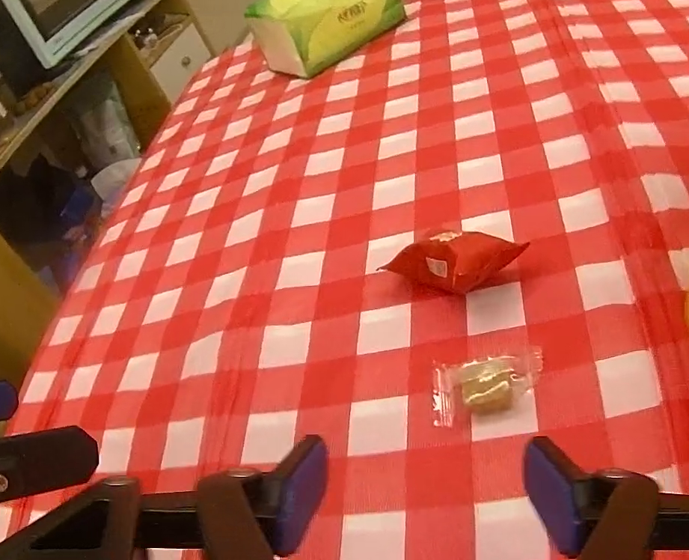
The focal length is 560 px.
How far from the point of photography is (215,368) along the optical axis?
0.308 metres

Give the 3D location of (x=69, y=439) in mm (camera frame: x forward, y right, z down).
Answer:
(162, -91, 49)

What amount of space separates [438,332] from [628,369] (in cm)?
9.3

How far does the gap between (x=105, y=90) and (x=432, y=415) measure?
1.218 m

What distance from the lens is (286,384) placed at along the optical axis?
28.2 cm

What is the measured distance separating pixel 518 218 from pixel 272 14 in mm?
350

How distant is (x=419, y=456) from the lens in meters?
0.227

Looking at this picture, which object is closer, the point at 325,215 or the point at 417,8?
the point at 325,215

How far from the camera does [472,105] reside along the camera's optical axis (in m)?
0.392

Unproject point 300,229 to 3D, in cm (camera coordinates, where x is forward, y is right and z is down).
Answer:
(36.7, -2.9, -3.3)

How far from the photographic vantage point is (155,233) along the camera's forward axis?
0.449 meters

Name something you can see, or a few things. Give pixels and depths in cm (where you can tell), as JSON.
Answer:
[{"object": "small clear-wrapped candy", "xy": [486, 380]}, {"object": "red snack packet", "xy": [454, 260], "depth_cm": 25.4}]

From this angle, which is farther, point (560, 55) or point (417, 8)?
point (417, 8)

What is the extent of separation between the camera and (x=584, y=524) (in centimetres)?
8.1

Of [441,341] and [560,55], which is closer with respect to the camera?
[441,341]

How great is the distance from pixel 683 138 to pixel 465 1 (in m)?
0.341

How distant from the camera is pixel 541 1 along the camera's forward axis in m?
0.478

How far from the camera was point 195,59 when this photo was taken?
1.361 meters
